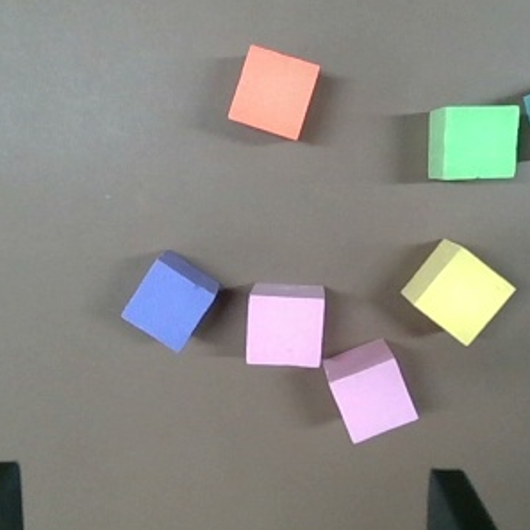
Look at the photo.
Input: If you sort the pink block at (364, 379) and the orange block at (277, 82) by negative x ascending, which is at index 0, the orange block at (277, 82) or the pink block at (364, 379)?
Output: the pink block
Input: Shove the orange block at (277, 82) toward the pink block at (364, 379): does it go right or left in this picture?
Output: right
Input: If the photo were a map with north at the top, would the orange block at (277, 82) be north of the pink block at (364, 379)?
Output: yes
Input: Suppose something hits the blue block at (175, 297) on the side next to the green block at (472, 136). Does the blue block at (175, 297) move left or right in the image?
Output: left
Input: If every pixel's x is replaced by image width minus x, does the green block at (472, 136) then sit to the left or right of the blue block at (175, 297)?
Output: left
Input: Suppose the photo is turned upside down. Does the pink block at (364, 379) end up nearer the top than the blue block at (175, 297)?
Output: yes
